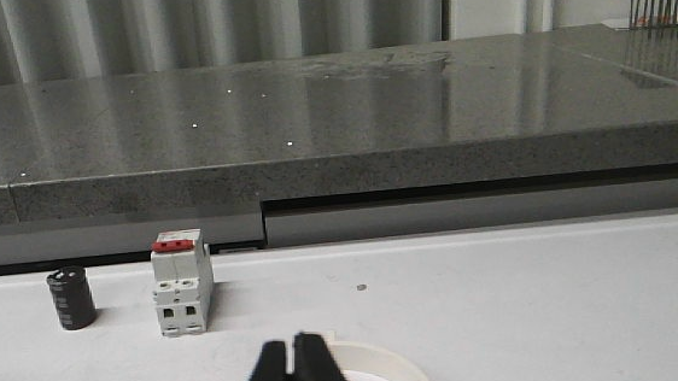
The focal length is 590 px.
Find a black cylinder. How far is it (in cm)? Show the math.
Pixel: (68, 283)
Edge pixels: (63, 268), (81, 327)
Apparent size = sqrt((81 - 63)^2 + (327 - 268)^2) = 62 px
Physical size: about 5.1 cm
Depth = focal length * physical size / apparent size = 590 * 5.1 / 62 = 48.5 cm
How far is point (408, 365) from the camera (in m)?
0.386
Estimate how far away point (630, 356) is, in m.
0.402
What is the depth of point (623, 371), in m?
0.389
